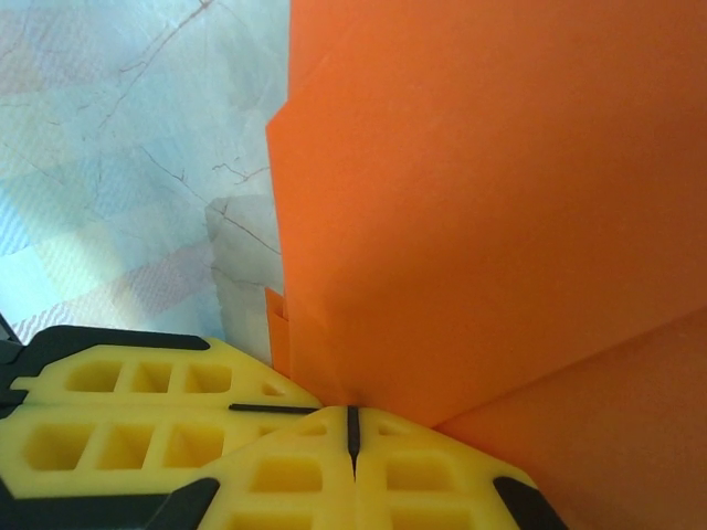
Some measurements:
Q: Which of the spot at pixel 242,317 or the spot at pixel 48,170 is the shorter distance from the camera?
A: spot at pixel 242,317
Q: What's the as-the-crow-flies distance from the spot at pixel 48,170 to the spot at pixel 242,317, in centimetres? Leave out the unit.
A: 10.9
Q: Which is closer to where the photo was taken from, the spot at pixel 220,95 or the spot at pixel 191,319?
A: spot at pixel 220,95
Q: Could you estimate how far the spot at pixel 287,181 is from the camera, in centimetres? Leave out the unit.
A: 7.4
